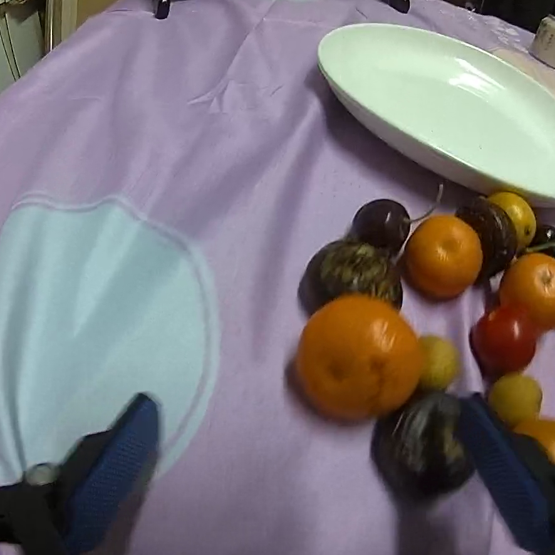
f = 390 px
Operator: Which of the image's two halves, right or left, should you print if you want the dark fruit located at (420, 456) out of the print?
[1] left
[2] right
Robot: 1
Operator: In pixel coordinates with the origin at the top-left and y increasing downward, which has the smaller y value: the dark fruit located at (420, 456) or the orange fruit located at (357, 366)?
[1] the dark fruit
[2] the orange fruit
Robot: 2
